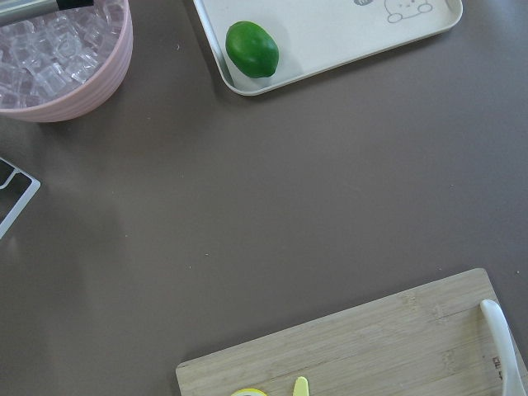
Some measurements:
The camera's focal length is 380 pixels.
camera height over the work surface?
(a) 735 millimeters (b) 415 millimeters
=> (b)
